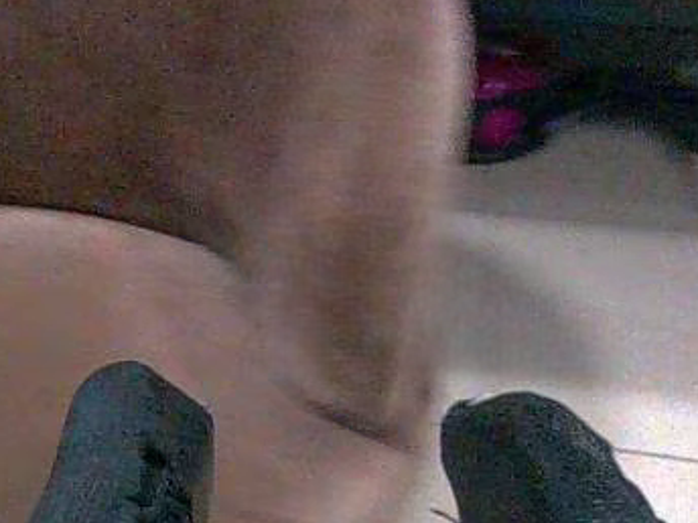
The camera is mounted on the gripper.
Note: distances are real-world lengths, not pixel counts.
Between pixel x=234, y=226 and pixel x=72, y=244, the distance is 7.6 in.
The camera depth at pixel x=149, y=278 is 31.9 in.
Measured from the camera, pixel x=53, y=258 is 32.2 in away.
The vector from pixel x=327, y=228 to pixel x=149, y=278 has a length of 11.4 in.
